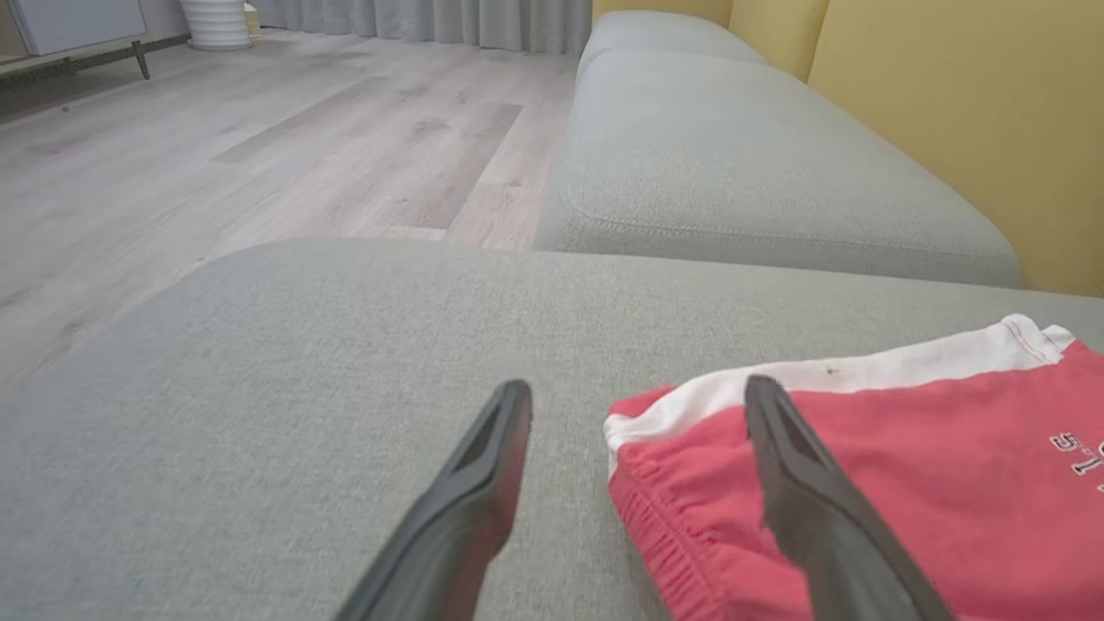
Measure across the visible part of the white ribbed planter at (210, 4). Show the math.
Physical size ≈ 28.3 cm
Opposite edges: (182, 9), (244, 0)
Size in pixels = √((244 − 182)² + (9 − 0)²) = 63 px
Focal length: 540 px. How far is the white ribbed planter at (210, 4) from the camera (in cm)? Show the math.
Depth = focal length × physical size ÷ size in pixels = 540 × 28.3 ÷ 63 = 242.6 cm
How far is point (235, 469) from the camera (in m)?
0.216
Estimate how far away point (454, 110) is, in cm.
207.9
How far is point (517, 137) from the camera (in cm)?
186.1
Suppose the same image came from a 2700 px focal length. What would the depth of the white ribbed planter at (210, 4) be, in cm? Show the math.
Depth = focal length × physical size ÷ size in pixels = 2700 × 28.3 ÷ 63 = 1212.9 cm
